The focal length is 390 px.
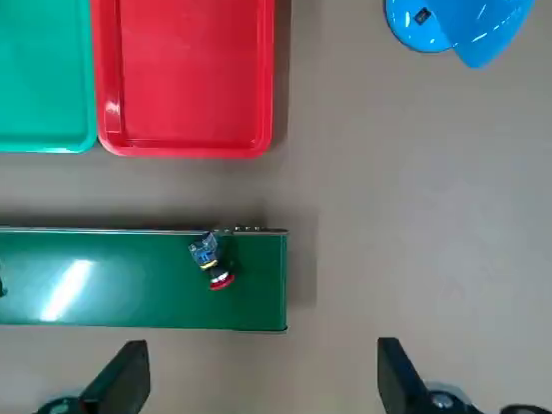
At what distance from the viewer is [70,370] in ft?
2.287

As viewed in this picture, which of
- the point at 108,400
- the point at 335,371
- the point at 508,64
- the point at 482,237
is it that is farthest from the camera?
the point at 335,371

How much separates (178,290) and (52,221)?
0.830 feet

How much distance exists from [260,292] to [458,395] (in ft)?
1.357

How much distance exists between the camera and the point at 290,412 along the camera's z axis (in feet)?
2.280

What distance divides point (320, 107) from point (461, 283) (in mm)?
374

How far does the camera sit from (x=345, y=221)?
628 mm

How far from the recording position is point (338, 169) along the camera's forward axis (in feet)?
2.014

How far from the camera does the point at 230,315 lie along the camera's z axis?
1.944 feet

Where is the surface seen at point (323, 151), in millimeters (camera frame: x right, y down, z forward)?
(74, -88, 610)

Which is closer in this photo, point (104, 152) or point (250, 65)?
point (250, 65)

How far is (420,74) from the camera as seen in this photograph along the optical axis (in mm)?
582

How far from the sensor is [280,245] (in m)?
0.570

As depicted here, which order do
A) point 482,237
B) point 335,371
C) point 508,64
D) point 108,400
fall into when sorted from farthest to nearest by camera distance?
point 335,371 → point 482,237 → point 508,64 → point 108,400

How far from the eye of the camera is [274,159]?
2.019ft

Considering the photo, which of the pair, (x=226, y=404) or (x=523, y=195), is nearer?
(x=523, y=195)

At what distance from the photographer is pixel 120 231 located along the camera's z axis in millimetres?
580

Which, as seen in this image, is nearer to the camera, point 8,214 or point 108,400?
point 108,400

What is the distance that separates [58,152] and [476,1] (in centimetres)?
58.2

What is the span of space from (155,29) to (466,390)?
79.3 cm

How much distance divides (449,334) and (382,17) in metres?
0.530

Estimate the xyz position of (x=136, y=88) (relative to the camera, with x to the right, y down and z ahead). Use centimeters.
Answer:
(-21.5, -18.4, 60.2)

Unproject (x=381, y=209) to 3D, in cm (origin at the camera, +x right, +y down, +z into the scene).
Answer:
(17.0, 0.4, 62.2)
